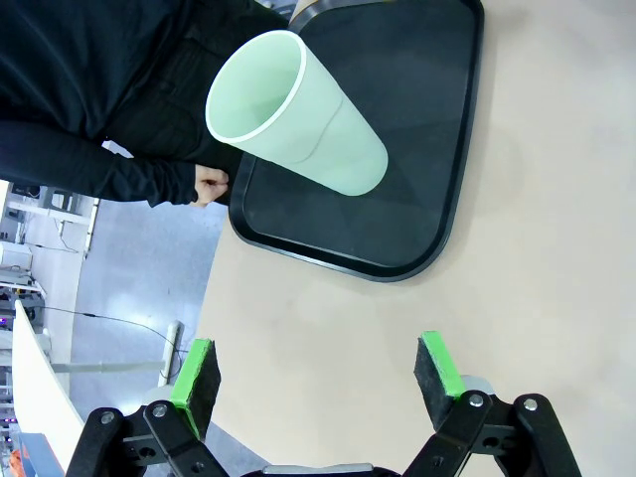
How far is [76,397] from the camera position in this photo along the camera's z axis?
2.445 metres

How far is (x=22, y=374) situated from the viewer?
99.2 centimetres

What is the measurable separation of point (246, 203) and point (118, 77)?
0.864 feet

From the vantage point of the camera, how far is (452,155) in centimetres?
29.7

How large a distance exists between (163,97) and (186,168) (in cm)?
12.3

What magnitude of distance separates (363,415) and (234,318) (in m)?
0.186

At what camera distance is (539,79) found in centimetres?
26.1

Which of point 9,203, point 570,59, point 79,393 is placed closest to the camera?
point 570,59

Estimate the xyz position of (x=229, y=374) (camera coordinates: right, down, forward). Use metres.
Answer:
(-0.104, 0.151, 0.393)

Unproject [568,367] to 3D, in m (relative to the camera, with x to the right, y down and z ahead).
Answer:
(0.192, 0.094, 0.217)

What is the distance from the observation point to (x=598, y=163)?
226mm

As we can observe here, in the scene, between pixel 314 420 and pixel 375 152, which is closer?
pixel 375 152

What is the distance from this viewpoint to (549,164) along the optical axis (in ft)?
0.823

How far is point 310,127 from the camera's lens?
0.227 m

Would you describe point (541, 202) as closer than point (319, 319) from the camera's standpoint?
Yes

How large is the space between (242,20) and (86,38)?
0.243 meters

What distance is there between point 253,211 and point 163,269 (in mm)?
1689

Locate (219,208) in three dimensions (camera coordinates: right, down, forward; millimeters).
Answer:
(-484, -180, 1715)

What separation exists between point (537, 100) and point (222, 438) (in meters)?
1.727

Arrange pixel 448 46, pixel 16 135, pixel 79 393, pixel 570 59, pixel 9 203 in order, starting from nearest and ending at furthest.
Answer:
pixel 570 59
pixel 448 46
pixel 16 135
pixel 9 203
pixel 79 393

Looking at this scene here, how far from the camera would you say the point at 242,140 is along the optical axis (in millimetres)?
211

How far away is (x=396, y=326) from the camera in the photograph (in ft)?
0.989
